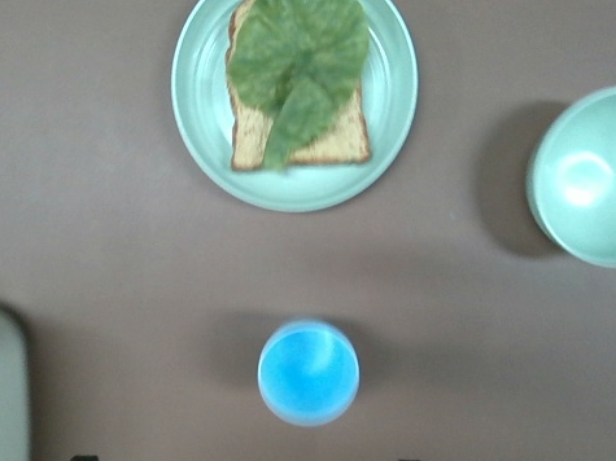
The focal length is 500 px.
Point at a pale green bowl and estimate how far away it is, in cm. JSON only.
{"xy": [608, 178], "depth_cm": 42.8}
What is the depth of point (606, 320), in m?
0.458
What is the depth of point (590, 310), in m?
0.456
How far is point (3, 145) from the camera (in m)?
0.437
